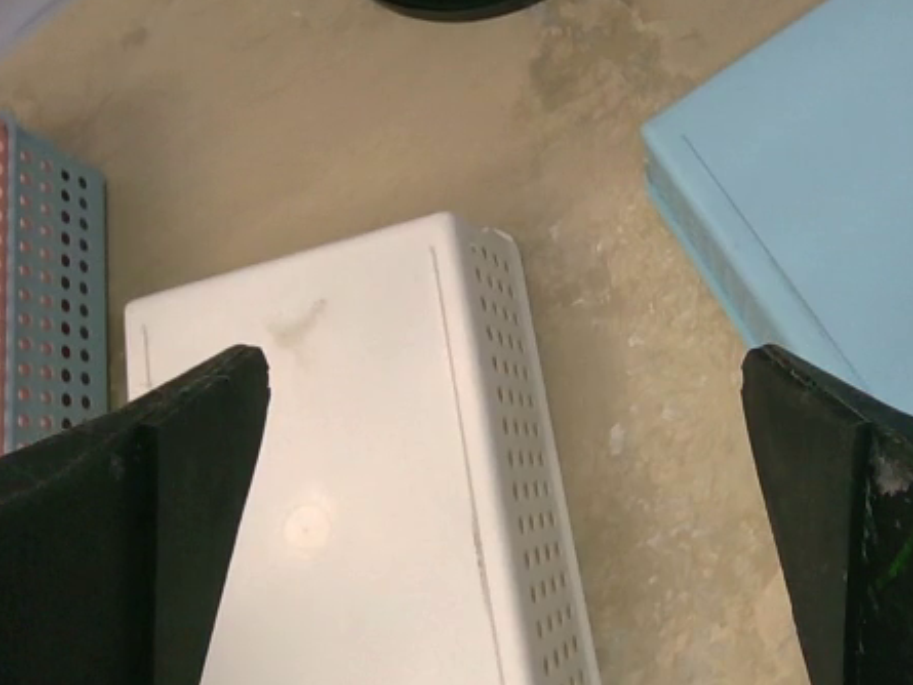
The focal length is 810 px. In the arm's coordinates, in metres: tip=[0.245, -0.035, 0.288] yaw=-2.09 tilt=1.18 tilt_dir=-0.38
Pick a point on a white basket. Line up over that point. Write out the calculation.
White basket: at (403, 616)
Going straight down, the gripper lands at: (682, 446)
Gap right in the image ≈ -0.113 m
Gap up in the image ≈ -0.074 m
Image right, in the arm's axes = (cos(yaw), sin(yaw)) = (cos(-2.09), sin(-2.09)) = (-0.496, -0.868)
Image up, in the arm's axes = (-sin(yaw), cos(yaw)) = (0.868, -0.496)
Move = gap right × image right + gap up × image up = -0.113 × (-0.496, -0.868) + (-0.074) × (0.868, -0.496) = (-0.008, 0.135) m
New position = tip + move = (0.245, -0.035) + (-0.008, 0.135) = (0.237, 0.100) m
Length of the move = √((-0.008)² + 0.135²) = 0.135 m
Already lined up (within 0.02 m)? 0.135 ≥ 0.02, so no
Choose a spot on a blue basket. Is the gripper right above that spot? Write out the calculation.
Blue basket: at (56, 343)
Going straight down, the gripper lands at: (682, 446)
Gap right in the image ≈ -0.358 m
Gap up in the image ≈ 0.065 m
Image right, in the arm's axes = (cos(yaw), sin(yaw)) = (cos(-2.09), sin(-2.09)) = (-0.496, -0.868)
Image up, in the arm's axes = (-sin(yaw), cos(yaw)) = (0.868, -0.496)
Move = gap right × image right + gap up × image up = -0.358 × (-0.496, -0.868) + 0.065 × (0.868, -0.496) = (0.234, 0.279) m
New position = tip + move = (0.245, -0.035) + (0.234, 0.279) = (0.479, 0.244) m
Length of the move = √(0.234² + 0.279²) = 0.364 m
Lined up (within 0.02 m)? 0.364 ≥ 0.02, so no
